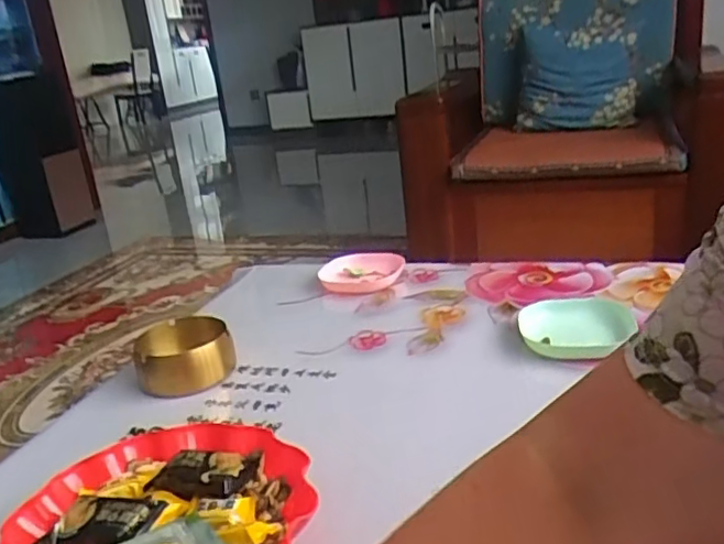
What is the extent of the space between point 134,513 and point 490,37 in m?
1.854

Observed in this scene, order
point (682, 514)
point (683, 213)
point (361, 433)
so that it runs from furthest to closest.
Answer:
point (683, 213)
point (361, 433)
point (682, 514)

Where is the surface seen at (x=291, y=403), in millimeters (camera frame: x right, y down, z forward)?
(-79, 146, 738)

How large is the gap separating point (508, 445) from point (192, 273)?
2501 millimetres

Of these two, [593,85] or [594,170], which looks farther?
[593,85]

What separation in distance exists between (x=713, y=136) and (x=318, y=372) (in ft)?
4.282

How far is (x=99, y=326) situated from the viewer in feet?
7.498

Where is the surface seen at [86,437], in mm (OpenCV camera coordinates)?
(-307, 184, 738)

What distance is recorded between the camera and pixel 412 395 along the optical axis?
0.761 metres

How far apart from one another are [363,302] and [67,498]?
20.08 inches

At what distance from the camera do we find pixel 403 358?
2.638ft

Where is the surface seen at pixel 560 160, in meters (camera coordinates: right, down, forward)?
(0.568, -0.320, 1.897)

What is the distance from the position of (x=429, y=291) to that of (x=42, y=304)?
204.2 cm

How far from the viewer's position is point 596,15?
2.026m

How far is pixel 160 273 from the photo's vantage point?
2.770 meters

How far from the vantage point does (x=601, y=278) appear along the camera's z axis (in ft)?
3.080

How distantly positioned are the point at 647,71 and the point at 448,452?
5.575ft

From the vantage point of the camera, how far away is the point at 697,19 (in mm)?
2079

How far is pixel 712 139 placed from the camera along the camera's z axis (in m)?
1.613

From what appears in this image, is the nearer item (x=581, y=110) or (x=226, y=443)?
(x=226, y=443)

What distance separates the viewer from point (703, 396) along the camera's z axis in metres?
0.249

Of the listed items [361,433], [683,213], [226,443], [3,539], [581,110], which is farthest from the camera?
[581,110]

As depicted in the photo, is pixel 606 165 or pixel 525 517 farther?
pixel 606 165
